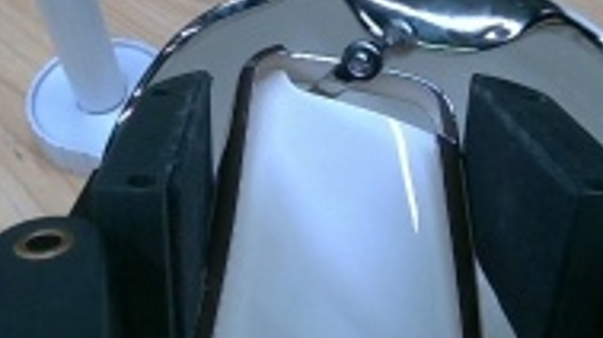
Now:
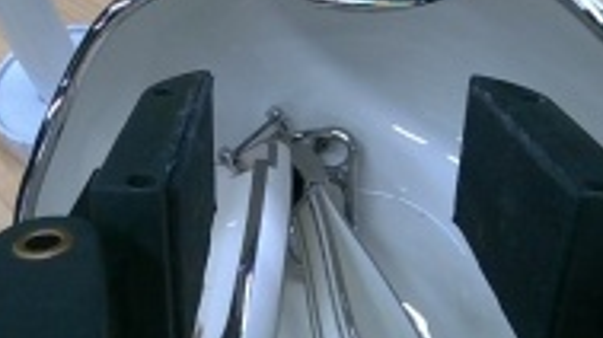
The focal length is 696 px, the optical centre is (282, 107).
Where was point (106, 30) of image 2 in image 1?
[177, 52]
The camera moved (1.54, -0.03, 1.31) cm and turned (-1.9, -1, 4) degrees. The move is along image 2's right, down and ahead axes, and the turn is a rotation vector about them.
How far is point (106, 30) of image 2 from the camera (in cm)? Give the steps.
In image 1: (177, 52)
Lens distortion: small
Without the rotation = (177, 52) rotated by (1.9, 1, -4) degrees = (185, 36)
Parallax in x = 185 − 106 = 79 px
Pixels from centre = 185 − 282 = -97 px
Depth = (focal length × move right − pixels from centre × move ahead) ÷ parallax = (696 × 1.54 − (-97) × 1.31) ÷ 79 = (1071.84 − (-127.07)) ÷ 79 = 1198.91 ÷ 79 = 15.2 cm
